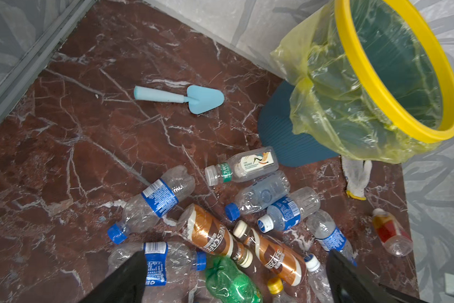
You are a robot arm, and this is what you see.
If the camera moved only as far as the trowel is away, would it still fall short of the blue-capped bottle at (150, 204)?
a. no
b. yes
a
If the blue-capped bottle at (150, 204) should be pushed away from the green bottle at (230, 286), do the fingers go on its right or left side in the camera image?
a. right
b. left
a
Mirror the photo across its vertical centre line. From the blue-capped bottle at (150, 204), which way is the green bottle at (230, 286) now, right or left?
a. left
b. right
a
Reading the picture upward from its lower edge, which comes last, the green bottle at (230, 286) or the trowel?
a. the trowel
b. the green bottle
a
